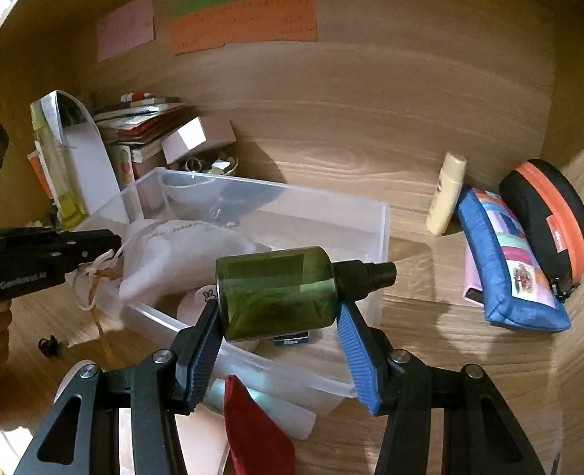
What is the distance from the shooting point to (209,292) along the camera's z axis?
16.1cm

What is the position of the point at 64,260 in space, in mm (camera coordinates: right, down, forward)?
(-142, 14, 118)

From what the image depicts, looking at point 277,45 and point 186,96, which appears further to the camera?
point 186,96

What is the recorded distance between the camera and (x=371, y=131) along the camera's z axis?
0.293 metres

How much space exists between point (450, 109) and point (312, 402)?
12.80 inches

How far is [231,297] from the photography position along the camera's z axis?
10.3 centimetres

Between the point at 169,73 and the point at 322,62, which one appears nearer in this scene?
the point at 322,62

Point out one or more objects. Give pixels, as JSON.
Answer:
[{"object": "clear plastic bin", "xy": [381, 231]}]

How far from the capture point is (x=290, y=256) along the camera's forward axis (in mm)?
116

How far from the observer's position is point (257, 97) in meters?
0.304

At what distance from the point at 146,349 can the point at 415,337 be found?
226mm

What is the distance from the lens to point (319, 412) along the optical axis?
0.148 meters

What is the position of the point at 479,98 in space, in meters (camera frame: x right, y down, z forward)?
(0.226, -0.165, 0.219)

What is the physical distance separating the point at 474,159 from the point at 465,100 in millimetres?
77

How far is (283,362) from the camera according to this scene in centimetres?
18.0

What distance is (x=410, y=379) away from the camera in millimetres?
61

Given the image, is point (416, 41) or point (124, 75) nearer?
point (416, 41)

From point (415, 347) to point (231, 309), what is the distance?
0.163m
